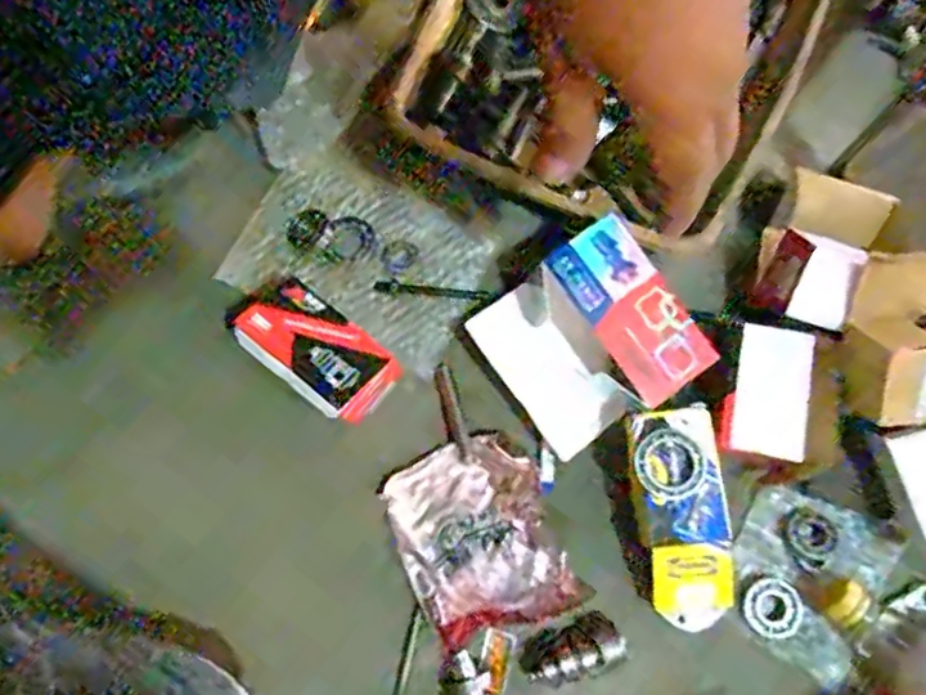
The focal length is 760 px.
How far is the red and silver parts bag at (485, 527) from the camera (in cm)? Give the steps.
Edge pixels: (442, 444), (524, 625)
Physical span ≈ 14.1 cm
Span in the image = √((524 − 442)² + (625 − 444)²) = 199 px
Distance = focal length × physical span / span in the image = 760 × 14.1 / 199 = 53.8 cm
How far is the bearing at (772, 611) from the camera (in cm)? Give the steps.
Edge pixels: (739, 609), (805, 609)
Physical span ≈ 4.6 cm
Span in the image = 805 − 739 = 66 px
Distance = focal length × physical span / span in the image = 760 × 4.6 / 66 = 53.0 cm
